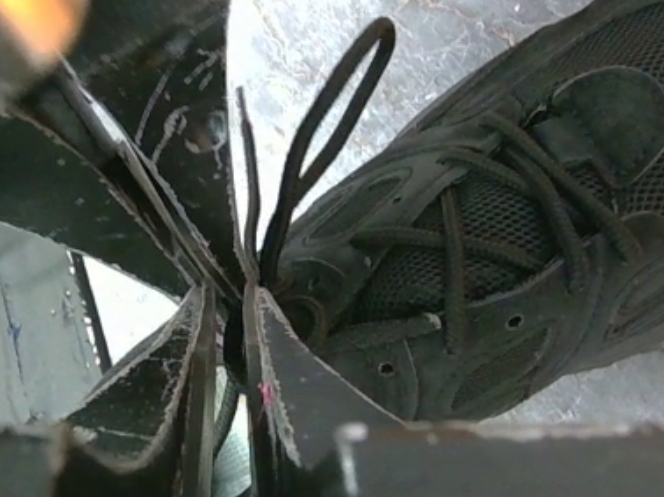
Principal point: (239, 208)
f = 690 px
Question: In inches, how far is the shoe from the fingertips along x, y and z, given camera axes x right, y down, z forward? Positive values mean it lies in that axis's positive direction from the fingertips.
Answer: 3.3, -0.9, 0.3

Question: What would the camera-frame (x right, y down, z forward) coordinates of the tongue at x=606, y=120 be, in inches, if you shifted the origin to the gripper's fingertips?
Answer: 3.6, -1.7, 0.6

